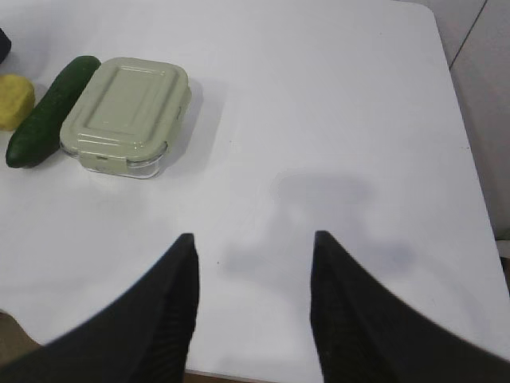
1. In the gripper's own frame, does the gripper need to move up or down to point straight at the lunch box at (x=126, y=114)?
down
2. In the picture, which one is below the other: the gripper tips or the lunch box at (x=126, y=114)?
the gripper tips
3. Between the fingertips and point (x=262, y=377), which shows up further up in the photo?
the fingertips
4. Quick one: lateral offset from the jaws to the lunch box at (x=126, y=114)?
0.120 metres left
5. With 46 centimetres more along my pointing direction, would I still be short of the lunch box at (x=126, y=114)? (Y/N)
N
